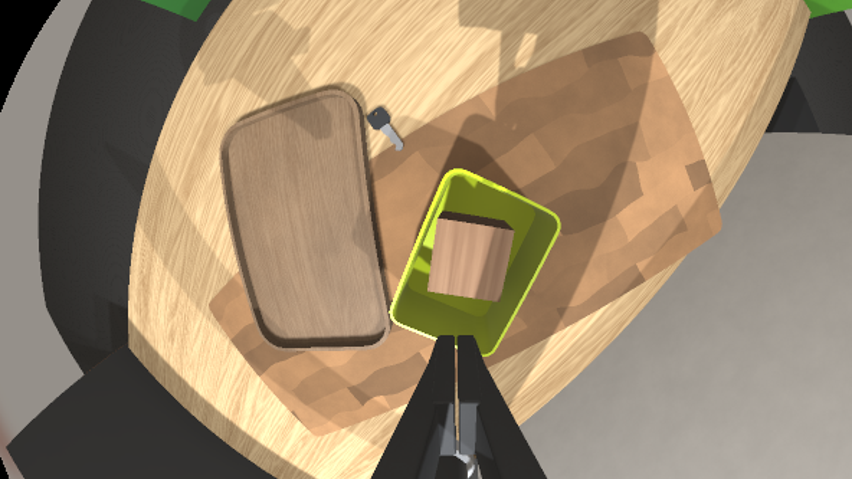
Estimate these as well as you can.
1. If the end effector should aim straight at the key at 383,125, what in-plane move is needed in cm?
6 cm left, 12 cm up.
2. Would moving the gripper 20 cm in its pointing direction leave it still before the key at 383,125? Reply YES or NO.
NO.
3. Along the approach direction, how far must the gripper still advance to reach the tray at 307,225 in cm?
17 cm.
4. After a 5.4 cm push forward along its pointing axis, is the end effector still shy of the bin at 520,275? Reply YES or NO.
YES.
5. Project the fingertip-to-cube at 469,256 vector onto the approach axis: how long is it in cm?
11 cm.
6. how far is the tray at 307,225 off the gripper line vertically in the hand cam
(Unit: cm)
3 cm up.
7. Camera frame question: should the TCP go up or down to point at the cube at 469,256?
Up.
